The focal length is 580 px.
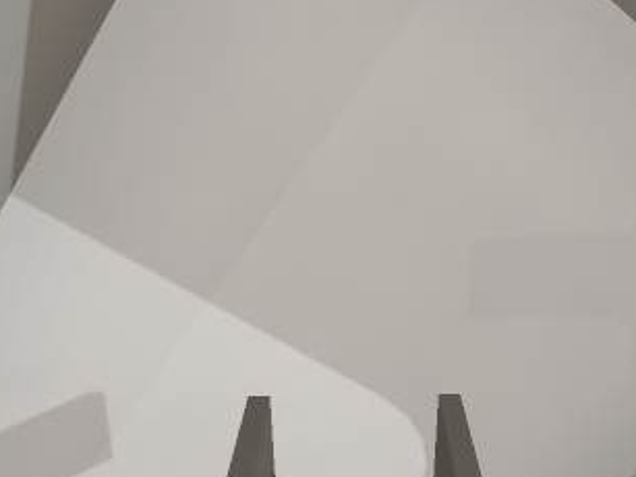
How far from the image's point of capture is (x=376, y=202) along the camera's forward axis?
0.493ft

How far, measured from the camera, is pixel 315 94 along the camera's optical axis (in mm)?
139

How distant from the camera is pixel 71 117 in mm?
143

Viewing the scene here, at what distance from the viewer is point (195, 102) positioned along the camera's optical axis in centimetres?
14.1

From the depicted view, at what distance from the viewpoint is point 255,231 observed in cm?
15.5

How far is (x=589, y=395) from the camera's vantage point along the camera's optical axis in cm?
17.6

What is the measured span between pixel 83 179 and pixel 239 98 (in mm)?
44

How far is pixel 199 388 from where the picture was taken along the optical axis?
0.176 m

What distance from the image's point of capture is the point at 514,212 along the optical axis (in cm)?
15.1

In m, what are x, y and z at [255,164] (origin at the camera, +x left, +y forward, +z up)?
(0.015, 0.147, 0.019)

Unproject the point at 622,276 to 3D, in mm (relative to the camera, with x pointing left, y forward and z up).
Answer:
(-87, 158, -11)
